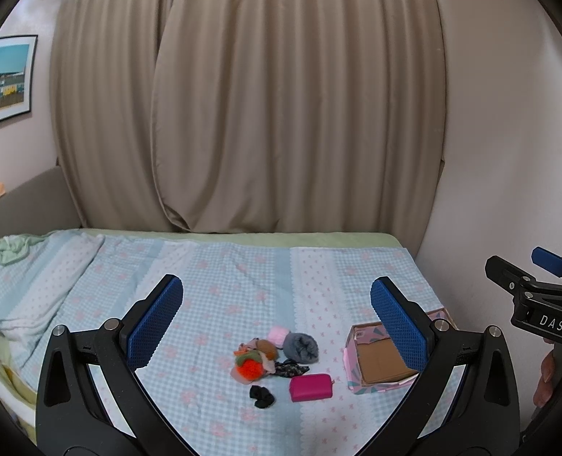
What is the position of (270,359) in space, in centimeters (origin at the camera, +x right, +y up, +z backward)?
(-2.8, -35.9, -53.2)

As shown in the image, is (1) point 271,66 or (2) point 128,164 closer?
(1) point 271,66

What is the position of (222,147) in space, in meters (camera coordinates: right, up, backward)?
(-0.244, 0.332, -0.867)

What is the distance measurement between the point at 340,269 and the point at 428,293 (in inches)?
15.27

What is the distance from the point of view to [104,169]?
0.858 meters

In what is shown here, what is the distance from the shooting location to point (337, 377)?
0.493 meters

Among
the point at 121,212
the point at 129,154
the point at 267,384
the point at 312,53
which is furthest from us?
the point at 121,212

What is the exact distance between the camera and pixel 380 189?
1013mm

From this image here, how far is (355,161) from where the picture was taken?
0.950 meters

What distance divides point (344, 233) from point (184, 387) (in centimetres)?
98.4

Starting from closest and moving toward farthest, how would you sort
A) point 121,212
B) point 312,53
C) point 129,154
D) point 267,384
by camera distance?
1. point 267,384
2. point 312,53
3. point 129,154
4. point 121,212

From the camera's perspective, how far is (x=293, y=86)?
0.746 metres

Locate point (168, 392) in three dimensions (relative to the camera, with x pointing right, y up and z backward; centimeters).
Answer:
(-29.7, -44.7, -42.2)

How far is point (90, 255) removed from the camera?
0.824m

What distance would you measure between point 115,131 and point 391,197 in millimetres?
1414

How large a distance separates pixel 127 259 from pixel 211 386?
2.456ft

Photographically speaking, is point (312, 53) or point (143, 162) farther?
point (143, 162)

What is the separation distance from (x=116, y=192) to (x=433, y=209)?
167.3cm

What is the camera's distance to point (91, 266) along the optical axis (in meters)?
0.805

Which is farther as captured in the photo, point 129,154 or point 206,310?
point 129,154

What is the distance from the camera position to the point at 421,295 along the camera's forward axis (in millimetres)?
710

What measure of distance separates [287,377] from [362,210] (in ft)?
2.794

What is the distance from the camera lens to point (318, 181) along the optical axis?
3.283 feet
